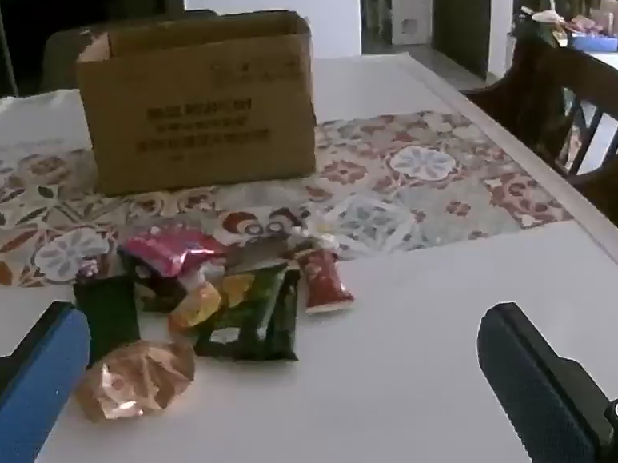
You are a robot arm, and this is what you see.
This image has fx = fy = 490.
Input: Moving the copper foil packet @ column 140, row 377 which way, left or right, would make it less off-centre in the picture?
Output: Right.
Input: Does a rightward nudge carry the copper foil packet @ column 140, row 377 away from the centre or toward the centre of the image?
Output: Toward the centre.
